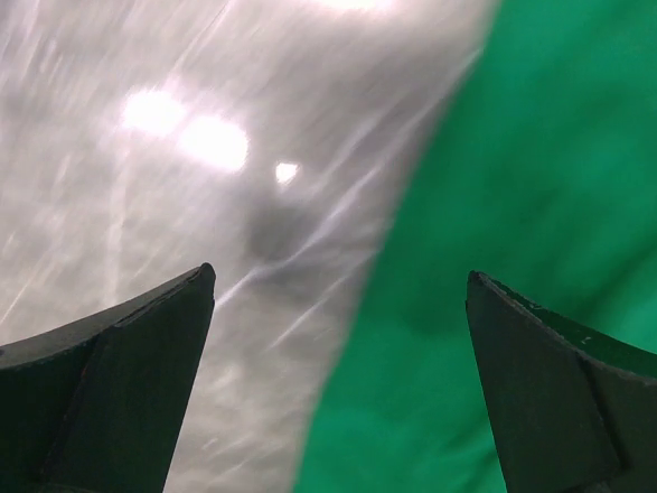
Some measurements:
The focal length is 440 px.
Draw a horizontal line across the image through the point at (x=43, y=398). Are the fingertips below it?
no

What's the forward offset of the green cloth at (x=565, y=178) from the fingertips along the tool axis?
3.4cm

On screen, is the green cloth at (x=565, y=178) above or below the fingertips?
above

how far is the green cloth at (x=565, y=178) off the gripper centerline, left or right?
right 8.2cm

